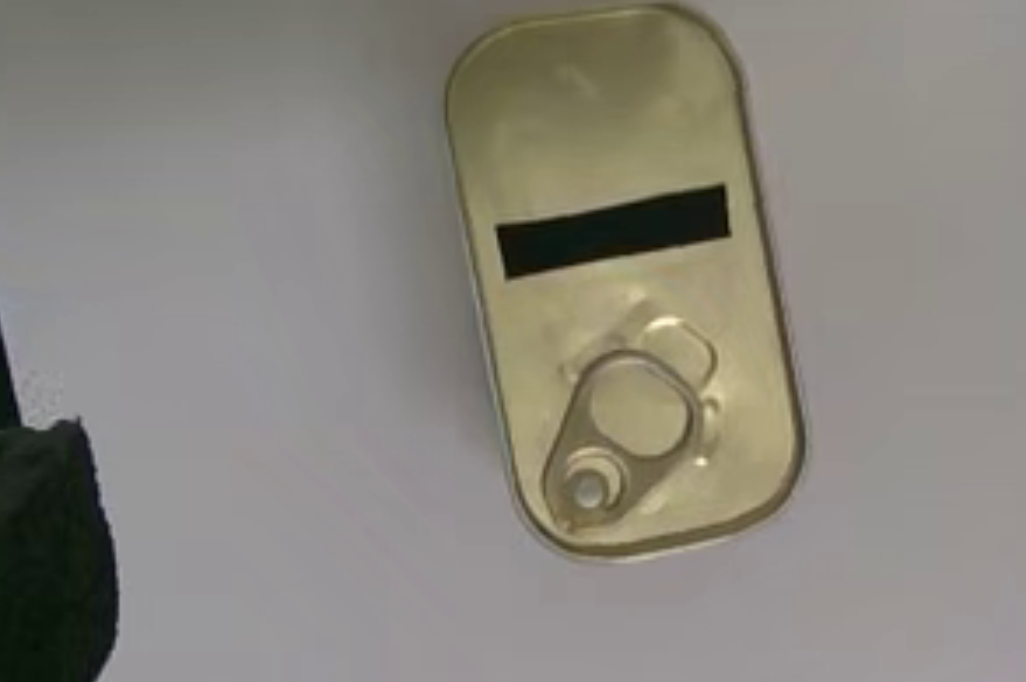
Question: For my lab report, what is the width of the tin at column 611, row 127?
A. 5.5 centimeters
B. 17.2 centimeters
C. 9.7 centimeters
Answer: A. 5.5 centimeters

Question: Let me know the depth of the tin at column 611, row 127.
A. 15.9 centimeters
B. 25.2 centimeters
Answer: B. 25.2 centimeters

